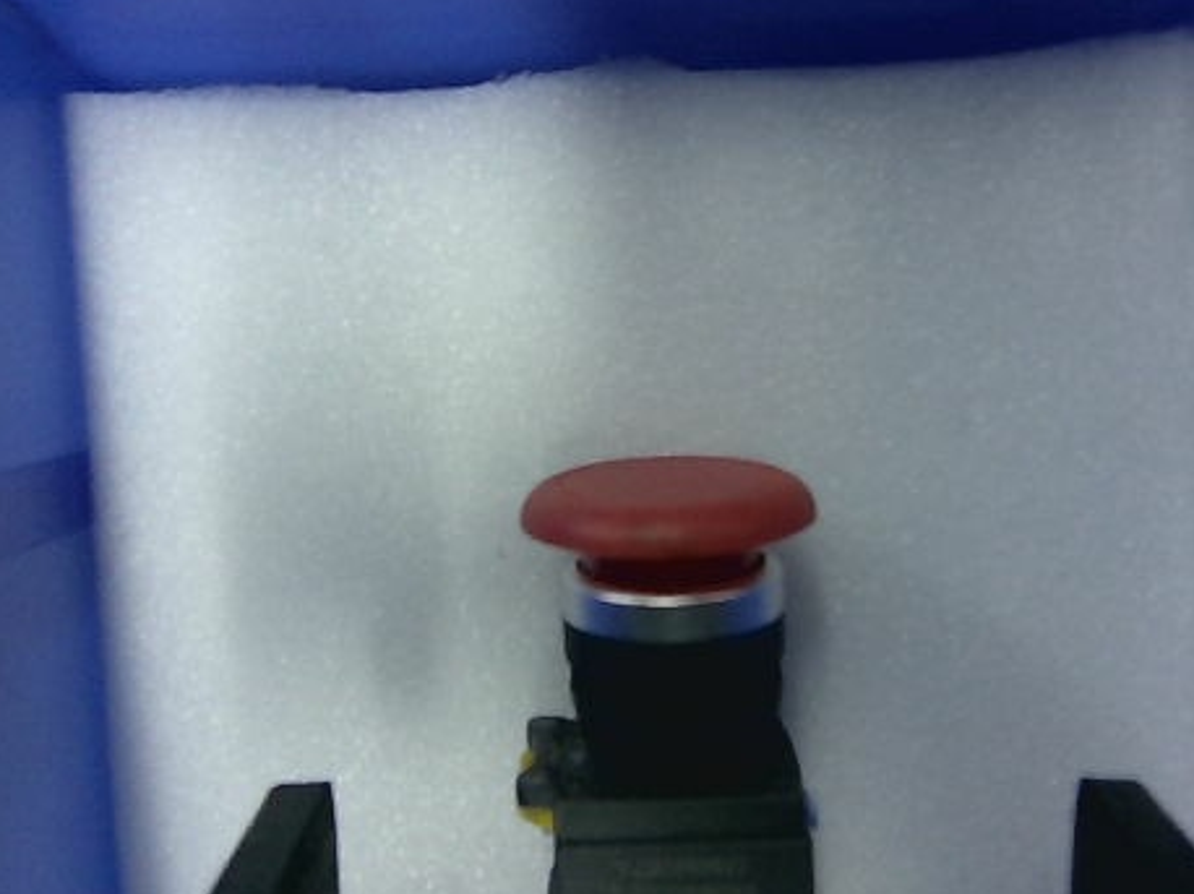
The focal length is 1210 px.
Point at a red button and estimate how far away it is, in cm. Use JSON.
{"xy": [676, 522], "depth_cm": 14.6}
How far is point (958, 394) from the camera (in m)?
0.180
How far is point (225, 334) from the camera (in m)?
0.181
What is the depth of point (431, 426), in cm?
18.2
